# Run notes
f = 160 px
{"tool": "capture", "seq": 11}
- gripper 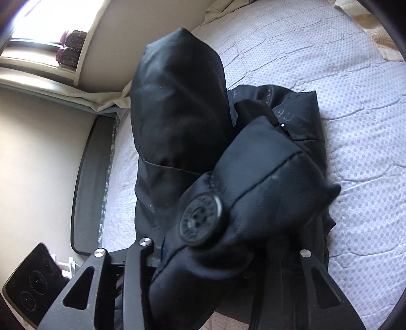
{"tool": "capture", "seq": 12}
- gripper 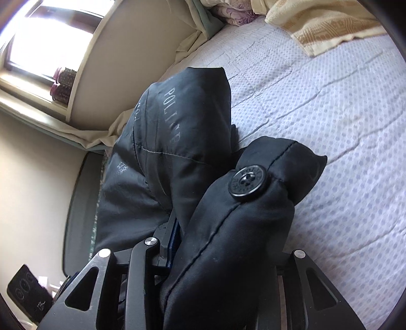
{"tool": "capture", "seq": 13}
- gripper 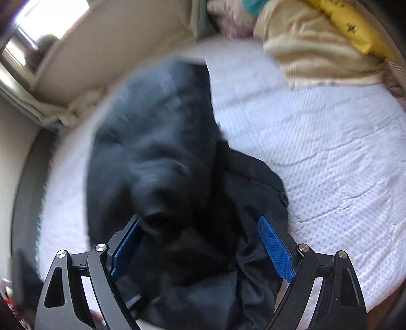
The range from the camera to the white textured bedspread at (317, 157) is nineteen centimetres.
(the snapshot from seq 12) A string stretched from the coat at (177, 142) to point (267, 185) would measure seven centimetres.
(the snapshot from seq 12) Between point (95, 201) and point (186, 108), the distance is one hundred twenty-seven centimetres.
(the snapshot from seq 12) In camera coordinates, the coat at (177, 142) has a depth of twelve centimetres.
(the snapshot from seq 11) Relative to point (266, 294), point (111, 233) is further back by sixty-eight centimetres.
